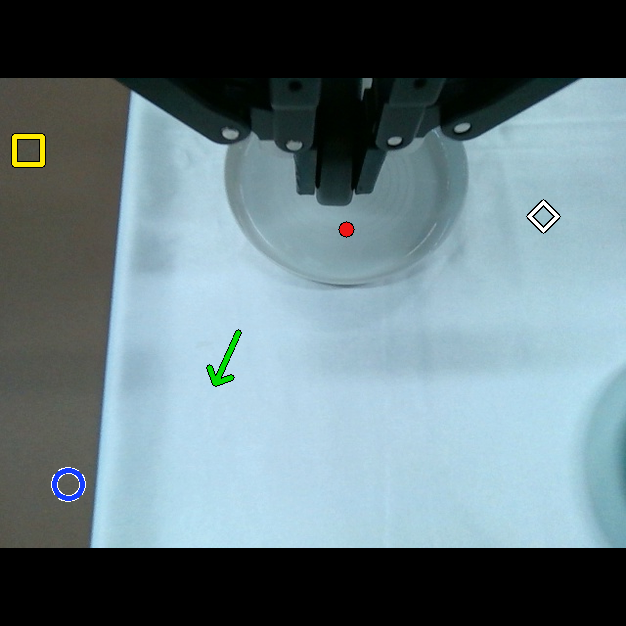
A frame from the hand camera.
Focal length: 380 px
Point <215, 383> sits 26.4 centimeters from the camera.
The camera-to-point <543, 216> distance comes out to 28.8 centimeters.
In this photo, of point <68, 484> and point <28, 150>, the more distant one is point <28, 150>.
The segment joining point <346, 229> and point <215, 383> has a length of 14.5 centimeters.
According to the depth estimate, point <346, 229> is 28.0 centimeters from the camera.
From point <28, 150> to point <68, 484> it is 25.9 centimeters.
